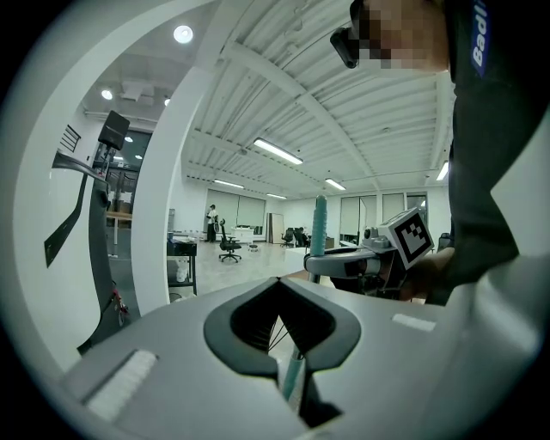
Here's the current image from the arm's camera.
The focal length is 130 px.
**Range to the teal grip at pixel [320, 226]?**
0.20 m.

**Range to the spot at pixel [228, 277]?**
2.37 m.

**Range to the spot at pixel [297, 214]?**
5.34 m.

